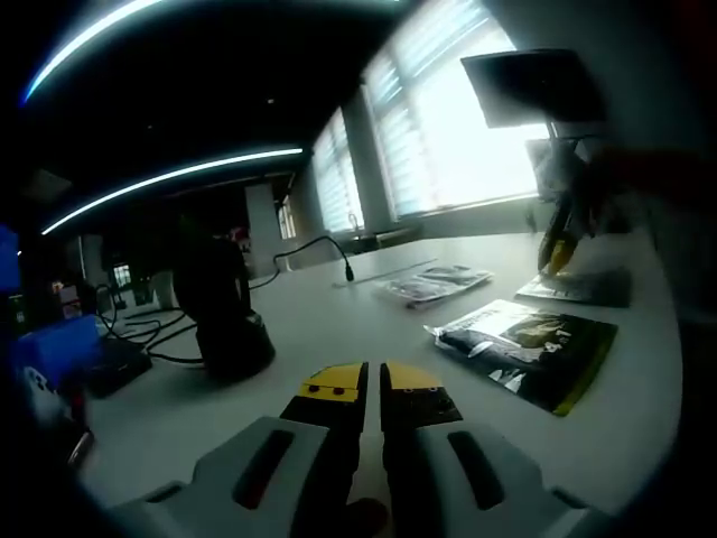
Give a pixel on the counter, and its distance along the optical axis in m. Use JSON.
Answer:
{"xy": [336, 336], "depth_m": 0.268}

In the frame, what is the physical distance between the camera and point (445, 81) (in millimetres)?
1358

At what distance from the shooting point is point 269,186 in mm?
5215

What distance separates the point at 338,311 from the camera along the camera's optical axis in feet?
1.198

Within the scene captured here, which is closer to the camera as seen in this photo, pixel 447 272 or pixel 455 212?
pixel 447 272

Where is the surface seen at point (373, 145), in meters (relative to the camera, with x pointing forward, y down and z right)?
(2.350, -1.237, 0.096)

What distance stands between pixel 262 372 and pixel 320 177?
13.951 ft

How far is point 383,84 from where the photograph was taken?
1.977 metres

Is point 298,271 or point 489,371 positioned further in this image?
point 298,271

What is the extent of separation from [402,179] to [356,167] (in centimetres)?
87.1

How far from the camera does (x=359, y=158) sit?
8.753ft

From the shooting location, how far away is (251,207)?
16.490 feet

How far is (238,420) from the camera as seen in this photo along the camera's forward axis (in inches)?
4.95

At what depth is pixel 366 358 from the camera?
0.680ft

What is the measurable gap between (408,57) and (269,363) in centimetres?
244.1

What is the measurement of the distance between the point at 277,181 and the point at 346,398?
5.905m

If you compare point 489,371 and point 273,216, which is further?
point 273,216

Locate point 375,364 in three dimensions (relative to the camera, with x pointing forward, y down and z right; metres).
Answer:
(0.192, 0.092, 0.010)
